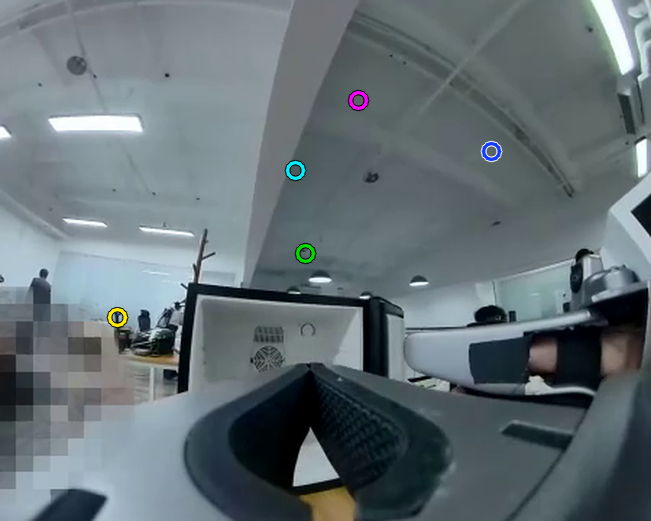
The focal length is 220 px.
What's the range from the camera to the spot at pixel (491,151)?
2.55 m
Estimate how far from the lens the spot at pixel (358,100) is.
2.07 m
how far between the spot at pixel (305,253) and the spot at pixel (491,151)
4.14 m
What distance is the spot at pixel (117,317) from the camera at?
3.24 m
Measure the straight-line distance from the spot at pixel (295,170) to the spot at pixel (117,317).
4.53 m
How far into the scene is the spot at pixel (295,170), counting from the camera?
3.01 m
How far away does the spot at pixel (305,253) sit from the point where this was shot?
5.23 m
